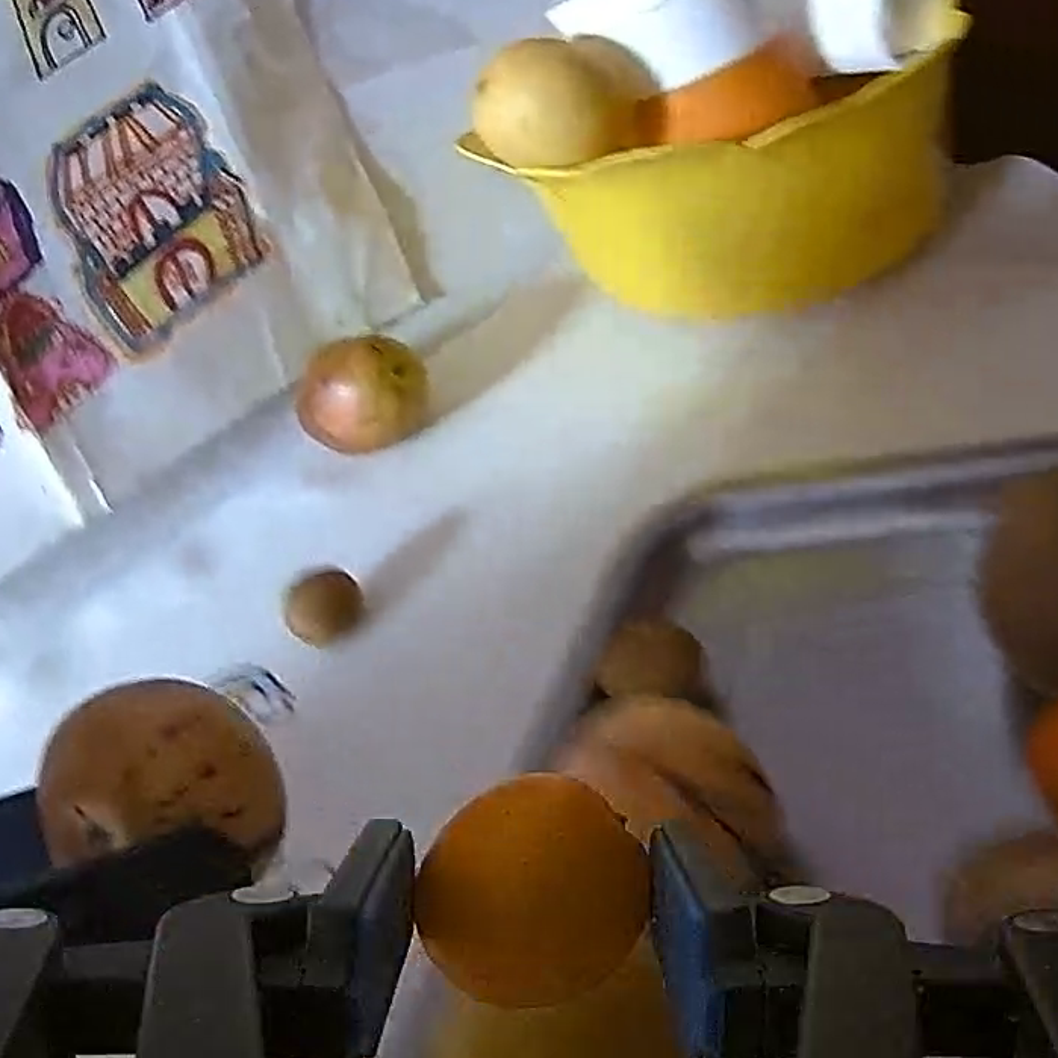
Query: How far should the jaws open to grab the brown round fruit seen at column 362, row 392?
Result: 2.3 inches.
